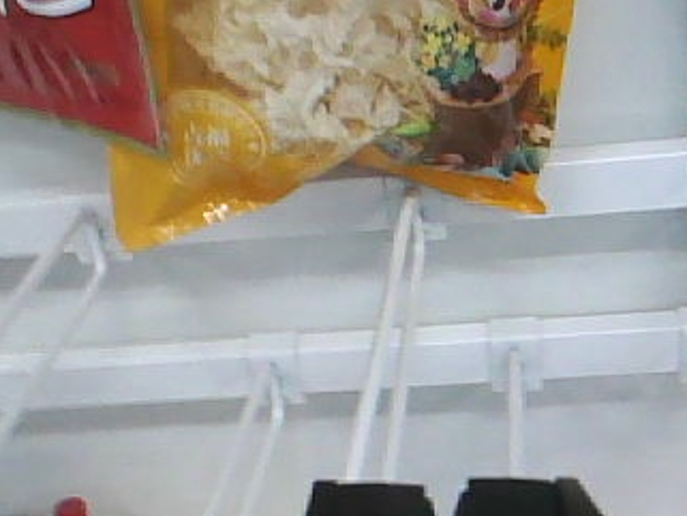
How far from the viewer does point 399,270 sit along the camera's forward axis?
1.346 feet

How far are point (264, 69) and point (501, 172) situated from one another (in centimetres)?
11.7

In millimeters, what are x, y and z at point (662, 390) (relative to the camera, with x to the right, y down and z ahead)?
(173, 72, 561)

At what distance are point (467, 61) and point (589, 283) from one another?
16.9 cm

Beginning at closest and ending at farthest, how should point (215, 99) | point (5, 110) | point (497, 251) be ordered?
point (215, 99), point (5, 110), point (497, 251)

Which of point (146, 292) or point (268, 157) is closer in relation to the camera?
point (268, 157)

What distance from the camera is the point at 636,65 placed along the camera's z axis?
17.92 inches

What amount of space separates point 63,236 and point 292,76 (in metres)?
0.170

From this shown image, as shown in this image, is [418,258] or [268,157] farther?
[418,258]

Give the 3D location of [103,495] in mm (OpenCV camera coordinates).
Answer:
(-141, 141, 641)

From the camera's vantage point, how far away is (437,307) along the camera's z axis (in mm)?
539

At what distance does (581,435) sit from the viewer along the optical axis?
58.6 centimetres

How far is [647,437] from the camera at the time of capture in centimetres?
58.1

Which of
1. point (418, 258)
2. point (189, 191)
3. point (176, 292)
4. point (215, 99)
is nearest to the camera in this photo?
point (215, 99)

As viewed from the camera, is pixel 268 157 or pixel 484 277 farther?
pixel 484 277

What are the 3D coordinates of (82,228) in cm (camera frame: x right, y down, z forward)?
(-12.0, -1.4, 50.4)

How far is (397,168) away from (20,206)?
18.1 centimetres

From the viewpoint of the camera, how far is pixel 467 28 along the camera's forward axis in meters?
0.394

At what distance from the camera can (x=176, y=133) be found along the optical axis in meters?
0.399

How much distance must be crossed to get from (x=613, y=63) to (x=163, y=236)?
0.207 meters

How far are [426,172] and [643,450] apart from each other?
241 mm

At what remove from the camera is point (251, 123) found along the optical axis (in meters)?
0.394

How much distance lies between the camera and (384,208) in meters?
0.486
